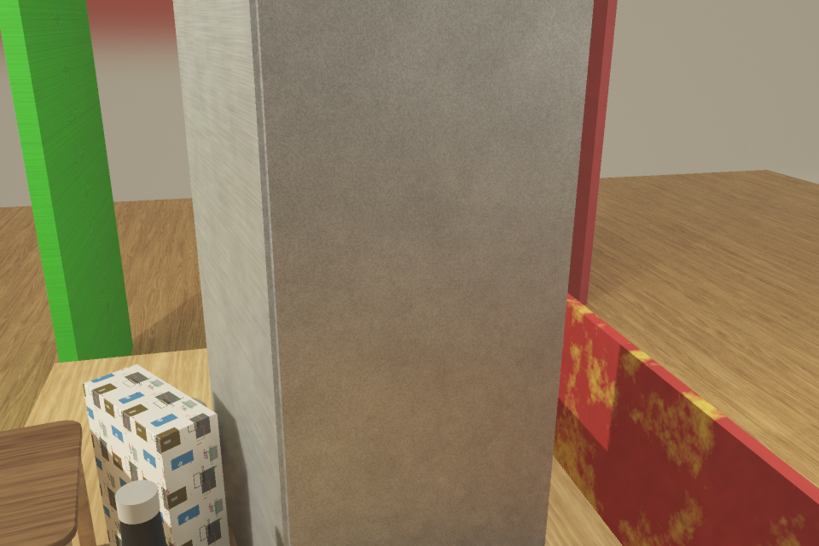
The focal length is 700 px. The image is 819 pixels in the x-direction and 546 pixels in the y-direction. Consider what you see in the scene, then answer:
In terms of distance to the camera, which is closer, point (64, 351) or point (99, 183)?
point (64, 351)

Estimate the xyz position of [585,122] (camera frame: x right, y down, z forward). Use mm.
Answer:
(744, -636, 2976)

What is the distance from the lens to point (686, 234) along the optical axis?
424.8 centimetres

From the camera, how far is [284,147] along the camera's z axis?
446 mm

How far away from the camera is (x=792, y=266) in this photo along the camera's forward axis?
369.6 centimetres

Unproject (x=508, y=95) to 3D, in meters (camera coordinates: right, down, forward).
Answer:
(0.071, -0.127, 0.504)

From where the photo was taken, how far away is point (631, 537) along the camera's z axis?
1072mm

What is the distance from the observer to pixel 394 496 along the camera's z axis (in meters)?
0.575

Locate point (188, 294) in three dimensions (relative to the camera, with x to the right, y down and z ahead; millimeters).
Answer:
(-1020, 100, 3247)

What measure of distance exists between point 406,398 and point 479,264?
4.68 inches

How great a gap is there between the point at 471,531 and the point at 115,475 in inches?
14.86

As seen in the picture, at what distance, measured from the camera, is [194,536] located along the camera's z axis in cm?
69.2

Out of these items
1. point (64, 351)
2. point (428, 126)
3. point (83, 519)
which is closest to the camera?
point (428, 126)

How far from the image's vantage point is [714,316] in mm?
3053

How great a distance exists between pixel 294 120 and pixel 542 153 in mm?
194

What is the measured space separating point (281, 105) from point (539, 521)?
451 millimetres

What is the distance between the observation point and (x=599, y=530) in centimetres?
83.3

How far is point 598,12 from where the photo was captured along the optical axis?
110.56 inches

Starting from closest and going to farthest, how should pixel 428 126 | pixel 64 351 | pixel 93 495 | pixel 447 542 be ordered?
pixel 428 126, pixel 447 542, pixel 93 495, pixel 64 351

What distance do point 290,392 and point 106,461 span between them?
0.354 m

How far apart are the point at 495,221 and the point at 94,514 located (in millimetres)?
641

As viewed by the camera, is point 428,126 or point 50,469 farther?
point 50,469

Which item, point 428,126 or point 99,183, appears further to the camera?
point 99,183
